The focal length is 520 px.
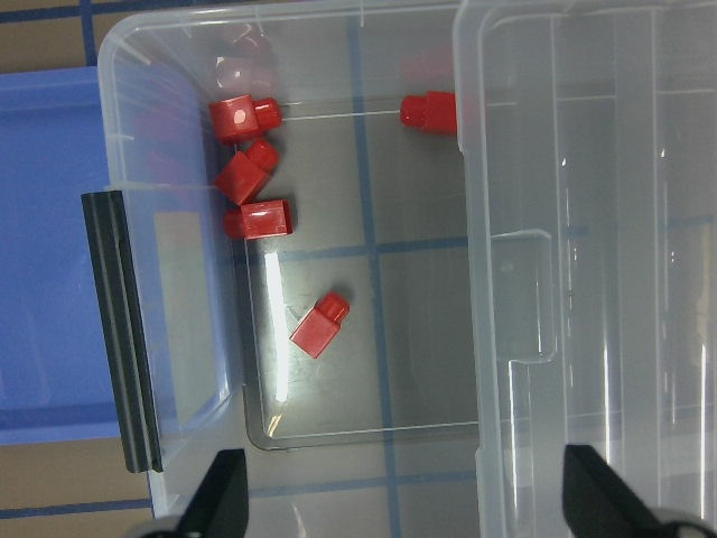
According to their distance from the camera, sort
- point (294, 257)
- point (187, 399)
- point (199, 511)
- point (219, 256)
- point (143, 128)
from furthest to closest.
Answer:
point (294, 257) > point (219, 256) > point (187, 399) > point (143, 128) > point (199, 511)

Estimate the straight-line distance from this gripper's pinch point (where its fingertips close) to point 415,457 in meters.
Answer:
0.380

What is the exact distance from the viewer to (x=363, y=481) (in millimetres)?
518

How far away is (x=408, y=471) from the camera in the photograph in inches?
20.37

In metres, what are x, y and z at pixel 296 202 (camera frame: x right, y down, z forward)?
(-0.061, -0.064, 0.484)

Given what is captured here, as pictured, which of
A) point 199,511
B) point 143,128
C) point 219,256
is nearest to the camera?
point 199,511

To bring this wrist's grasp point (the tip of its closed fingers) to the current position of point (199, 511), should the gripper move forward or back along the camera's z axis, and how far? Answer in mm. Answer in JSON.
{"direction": "back", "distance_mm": 47}

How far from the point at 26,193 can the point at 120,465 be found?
10.91 inches

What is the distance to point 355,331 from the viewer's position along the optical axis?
0.500 metres

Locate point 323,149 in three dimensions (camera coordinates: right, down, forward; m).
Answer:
(-0.035, -0.112, 0.479)

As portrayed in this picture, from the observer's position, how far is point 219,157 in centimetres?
46.4

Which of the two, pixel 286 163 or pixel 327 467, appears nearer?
pixel 286 163

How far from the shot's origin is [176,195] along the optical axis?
1.252 ft

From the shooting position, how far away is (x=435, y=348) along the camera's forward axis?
0.504 m

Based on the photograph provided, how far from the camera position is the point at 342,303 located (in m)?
0.478

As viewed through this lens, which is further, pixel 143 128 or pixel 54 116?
pixel 54 116

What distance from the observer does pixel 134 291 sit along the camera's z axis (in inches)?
12.40

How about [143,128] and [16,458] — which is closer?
[143,128]

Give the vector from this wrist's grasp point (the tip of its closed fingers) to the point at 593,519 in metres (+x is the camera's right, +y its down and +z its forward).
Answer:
(0.044, 0.003, -0.034)

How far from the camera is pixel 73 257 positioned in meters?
0.490

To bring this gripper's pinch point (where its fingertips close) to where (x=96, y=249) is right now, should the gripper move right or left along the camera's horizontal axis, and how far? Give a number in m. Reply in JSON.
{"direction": "left", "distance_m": 0.172}

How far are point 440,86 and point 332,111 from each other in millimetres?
99

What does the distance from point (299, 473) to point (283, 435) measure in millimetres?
42

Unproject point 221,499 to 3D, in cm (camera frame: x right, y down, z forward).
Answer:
(-3.2, 5.3, 12.0)

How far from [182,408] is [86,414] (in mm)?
194

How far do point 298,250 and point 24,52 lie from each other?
1.002ft

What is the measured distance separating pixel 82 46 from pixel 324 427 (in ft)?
1.376
